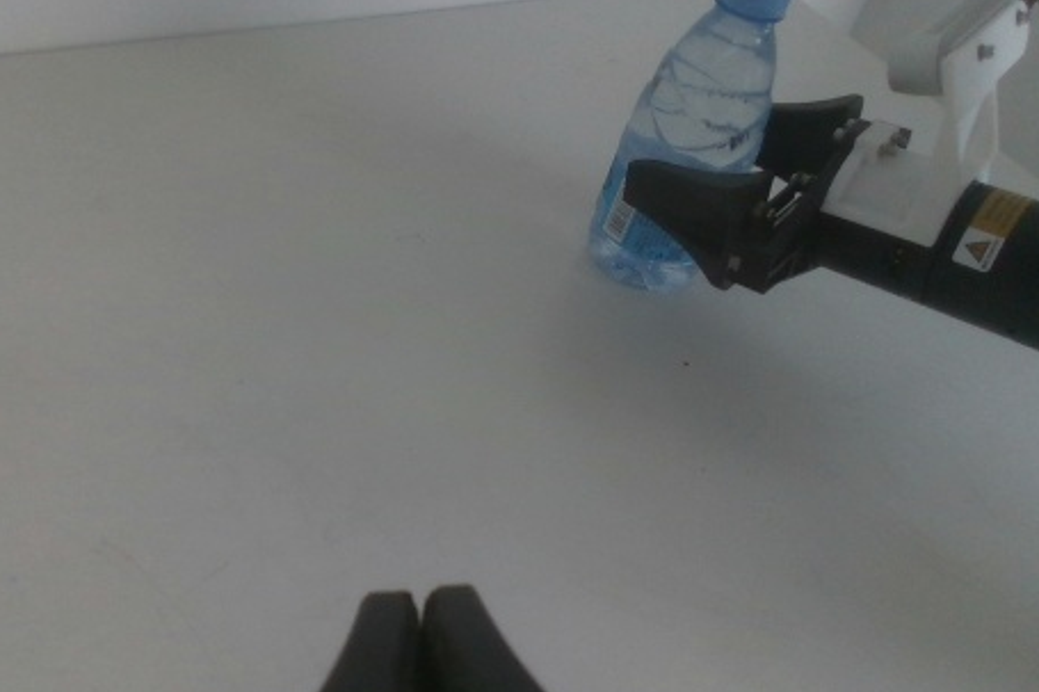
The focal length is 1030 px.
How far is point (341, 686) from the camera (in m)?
0.093
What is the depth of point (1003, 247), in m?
0.415
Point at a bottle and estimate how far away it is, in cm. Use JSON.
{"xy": [697, 124], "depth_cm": 47.5}
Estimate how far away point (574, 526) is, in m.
0.432
